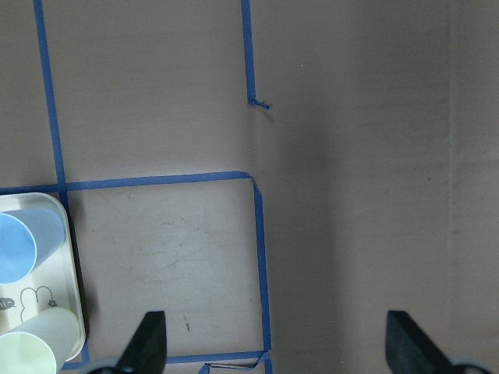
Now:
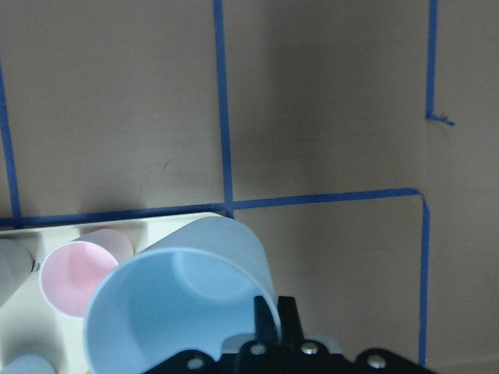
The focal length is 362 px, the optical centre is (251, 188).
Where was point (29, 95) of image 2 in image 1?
out of view
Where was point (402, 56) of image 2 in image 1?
[220, 42]
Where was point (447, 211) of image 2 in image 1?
[278, 195]
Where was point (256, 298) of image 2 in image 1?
on the gripper
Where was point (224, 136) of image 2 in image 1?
[53, 121]
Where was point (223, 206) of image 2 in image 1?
[56, 187]
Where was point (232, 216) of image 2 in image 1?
[66, 197]
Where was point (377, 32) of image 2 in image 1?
[194, 20]
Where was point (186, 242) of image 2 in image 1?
out of view
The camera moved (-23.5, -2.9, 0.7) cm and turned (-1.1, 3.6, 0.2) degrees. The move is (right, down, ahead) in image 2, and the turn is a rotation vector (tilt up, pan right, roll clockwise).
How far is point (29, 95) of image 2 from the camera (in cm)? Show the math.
Match in image 1: out of view, so can't triangulate
Estimated depth ~ 39.1 cm
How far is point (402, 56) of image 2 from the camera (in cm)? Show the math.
Match in image 1: (220, 42)
Lens distortion: small
With the camera's turn undone = (220, 42) rotated by (1.1, -3.6, -0.2) degrees = (196, 33)
Shift in x = 196 - 402 = -206 px
Pixels from centre = 196 - 251 = -55 px
Depth = (focal length * move right - pixels from centre * move ahead) / shift = (362 * (-23.5) - (-55) * 0.7) / (-206) = (-8507 - (-38.5)) / (-206) = -8468.5 / (-206) = 41.1 cm
